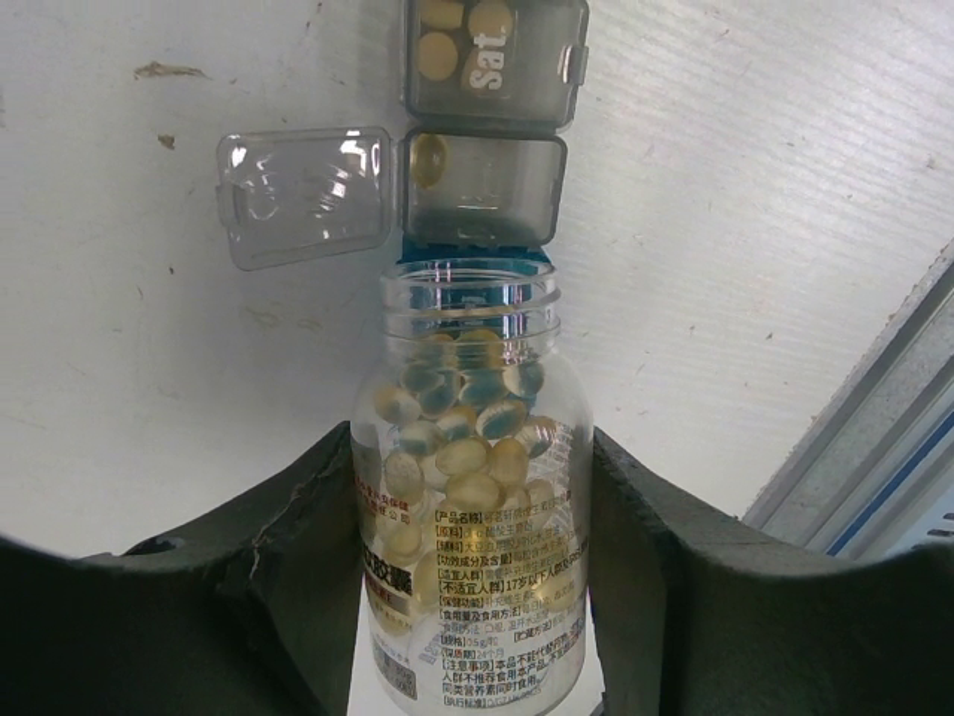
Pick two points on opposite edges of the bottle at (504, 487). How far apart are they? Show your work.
Physical span ~ 4.6 cm
Opposite edges: (357, 487), (589, 487)
Span in pixels = 589 - 357 = 232 px
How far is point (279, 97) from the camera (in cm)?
14.3
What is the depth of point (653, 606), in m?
0.078
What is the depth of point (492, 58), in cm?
12.4
